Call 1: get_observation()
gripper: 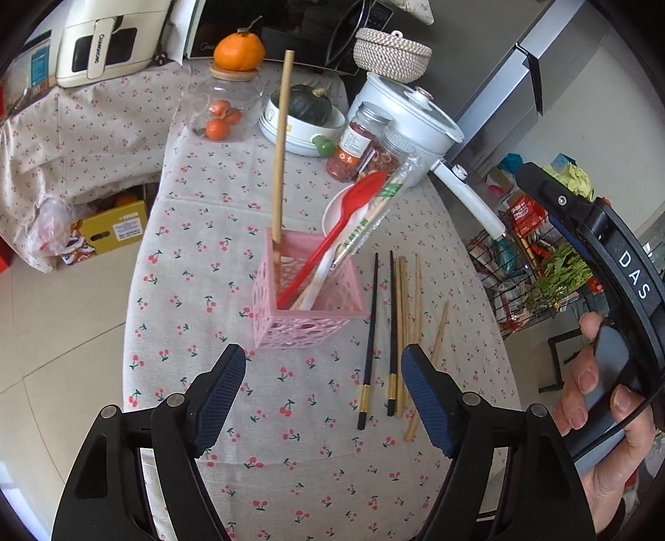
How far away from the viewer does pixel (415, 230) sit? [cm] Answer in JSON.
{"result_cm": 46.7}

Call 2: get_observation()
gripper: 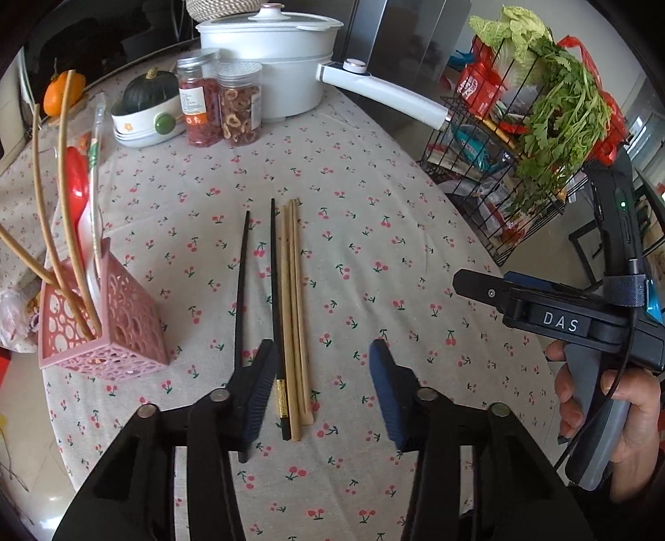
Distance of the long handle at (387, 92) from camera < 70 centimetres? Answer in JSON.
{"result": true}

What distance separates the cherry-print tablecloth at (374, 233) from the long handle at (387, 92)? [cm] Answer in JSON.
{"result_cm": 22.3}

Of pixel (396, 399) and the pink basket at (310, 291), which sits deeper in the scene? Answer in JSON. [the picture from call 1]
{"result": "pixel (396, 399)"}

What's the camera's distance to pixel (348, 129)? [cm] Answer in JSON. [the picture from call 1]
{"result_cm": 36.8}

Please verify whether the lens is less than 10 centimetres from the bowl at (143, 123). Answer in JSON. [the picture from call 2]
{"result": false}

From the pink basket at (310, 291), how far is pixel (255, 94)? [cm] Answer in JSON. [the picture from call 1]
{"result_cm": 38.7}

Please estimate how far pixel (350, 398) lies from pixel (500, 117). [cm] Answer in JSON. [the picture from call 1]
{"result_cm": 83.7}

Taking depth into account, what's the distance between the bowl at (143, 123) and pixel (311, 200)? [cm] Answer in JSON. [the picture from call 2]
{"result_cm": 28.6}

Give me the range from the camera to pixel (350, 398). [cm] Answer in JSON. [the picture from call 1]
{"result_cm": 26.0}

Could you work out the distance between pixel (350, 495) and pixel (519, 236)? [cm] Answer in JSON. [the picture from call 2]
{"result_cm": 49.6}

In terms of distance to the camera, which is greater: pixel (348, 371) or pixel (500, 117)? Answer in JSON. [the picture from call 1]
{"result": "pixel (500, 117)"}

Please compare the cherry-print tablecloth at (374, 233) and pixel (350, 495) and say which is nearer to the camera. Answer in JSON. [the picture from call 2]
{"result": "pixel (350, 495)"}

